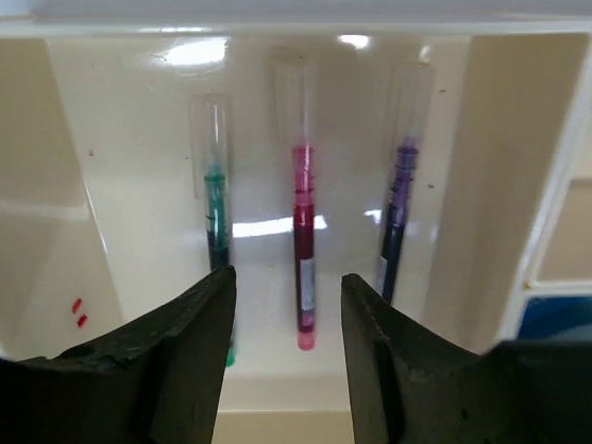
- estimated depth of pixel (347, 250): 7.8 in
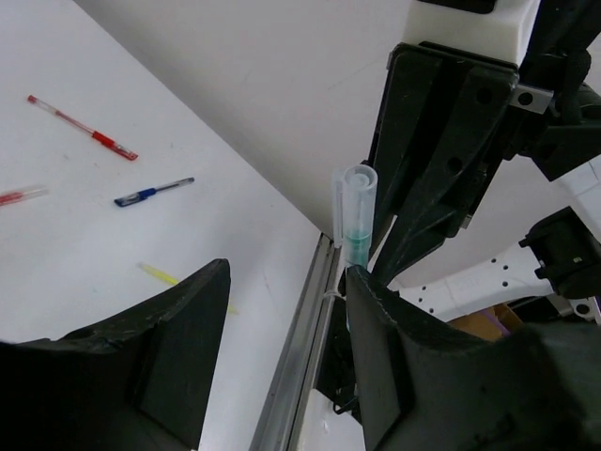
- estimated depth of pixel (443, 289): 20.2 in
